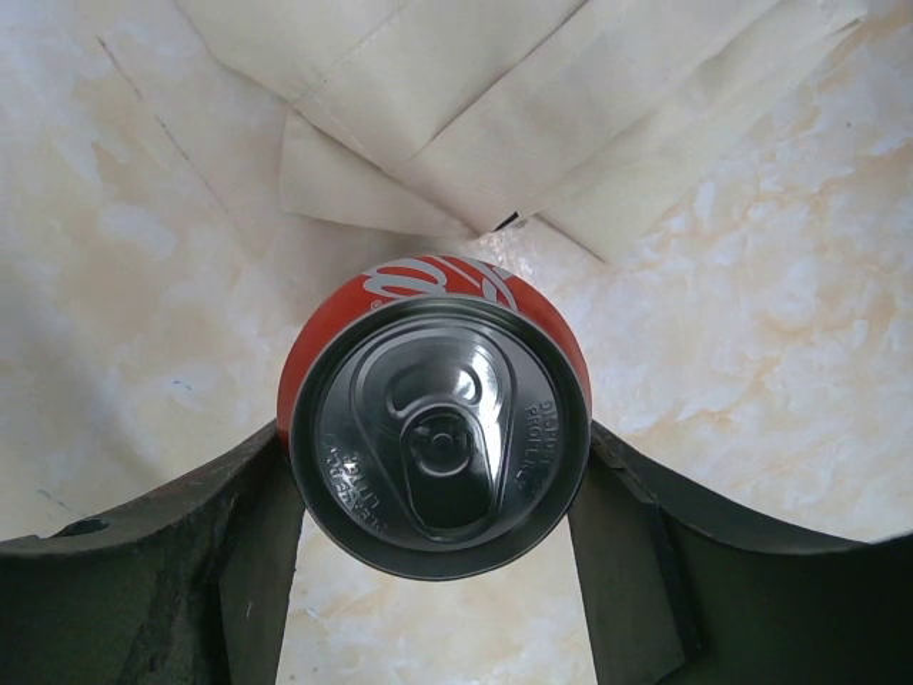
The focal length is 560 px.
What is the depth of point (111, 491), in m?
0.211
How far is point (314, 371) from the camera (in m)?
0.104
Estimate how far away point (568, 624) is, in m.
0.247
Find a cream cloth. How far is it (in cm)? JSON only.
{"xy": [445, 117], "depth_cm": 16.6}
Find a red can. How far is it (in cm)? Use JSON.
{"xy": [432, 421], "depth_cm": 10.4}
